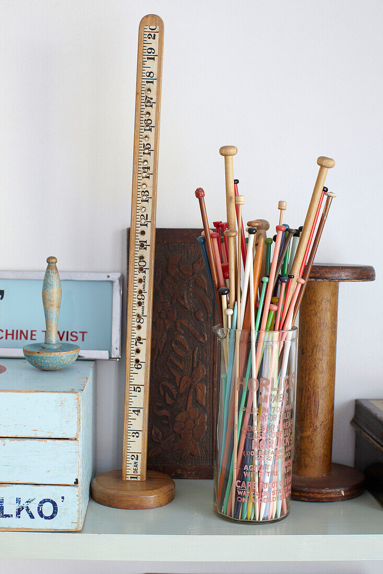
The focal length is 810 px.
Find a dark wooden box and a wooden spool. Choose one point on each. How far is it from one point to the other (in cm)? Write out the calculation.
Dark wooden box: at (181, 359), depth: about 95.3 cm
Wooden spool: at (321, 390), depth: about 90.9 cm
Offset in the image plane: about 16.1 cm
Depth offset = 95.3 - 90.9 = 4.4 cm
Total distance = sqrt(offset in the image plane^2 + depth offset^2) = sqrt(16.1^2 + 4.4^2) = 16.7 cm
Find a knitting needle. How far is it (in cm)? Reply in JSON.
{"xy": [238, 333], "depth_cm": 81.7}
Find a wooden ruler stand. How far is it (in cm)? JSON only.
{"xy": [139, 293], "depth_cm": 87.6}
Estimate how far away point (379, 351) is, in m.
0.98
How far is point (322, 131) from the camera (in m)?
0.96
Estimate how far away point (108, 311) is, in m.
0.96
